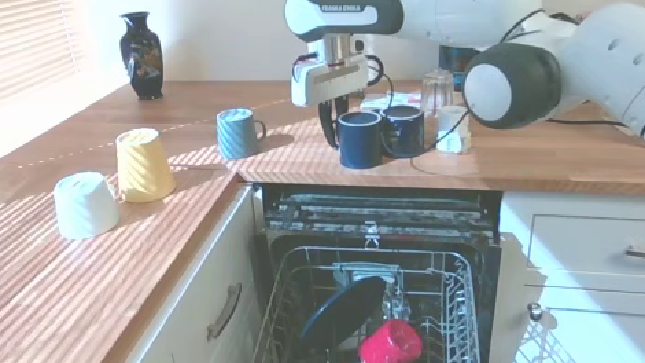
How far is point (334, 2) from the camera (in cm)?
84.5
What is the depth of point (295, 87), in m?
1.028
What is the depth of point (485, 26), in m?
0.689
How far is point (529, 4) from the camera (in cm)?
66.8
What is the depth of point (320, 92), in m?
1.051
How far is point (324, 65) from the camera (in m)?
1.049
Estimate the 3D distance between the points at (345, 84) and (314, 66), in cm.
9.7
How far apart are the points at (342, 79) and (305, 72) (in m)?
0.108
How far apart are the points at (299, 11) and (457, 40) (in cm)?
27.8
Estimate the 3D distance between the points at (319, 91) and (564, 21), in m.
0.465
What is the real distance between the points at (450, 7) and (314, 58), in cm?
36.9
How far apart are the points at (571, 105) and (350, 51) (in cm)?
48.0
